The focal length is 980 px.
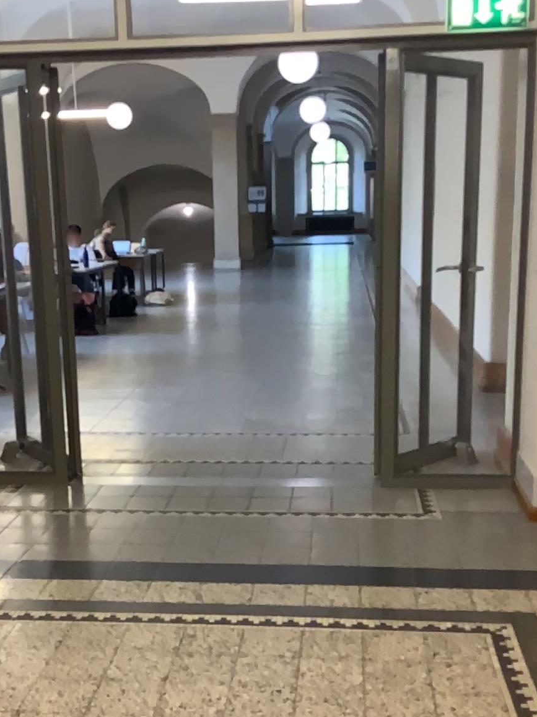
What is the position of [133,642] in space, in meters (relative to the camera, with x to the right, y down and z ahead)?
(-0.45, 0.95, 3.21)

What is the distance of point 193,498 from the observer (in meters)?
4.70

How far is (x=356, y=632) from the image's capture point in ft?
10.7

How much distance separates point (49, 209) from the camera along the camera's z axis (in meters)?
4.97

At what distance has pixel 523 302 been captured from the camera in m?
4.48

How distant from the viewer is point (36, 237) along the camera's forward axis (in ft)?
16.4

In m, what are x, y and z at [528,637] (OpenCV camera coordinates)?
(0.86, 0.92, 3.22)

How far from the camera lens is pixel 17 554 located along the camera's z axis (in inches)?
158

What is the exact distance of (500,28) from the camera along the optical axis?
4600 millimetres

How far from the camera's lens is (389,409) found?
4967 millimetres

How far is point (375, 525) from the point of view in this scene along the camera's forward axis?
4.34 metres

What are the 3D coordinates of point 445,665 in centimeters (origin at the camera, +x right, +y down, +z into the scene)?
(55, 96, 303)
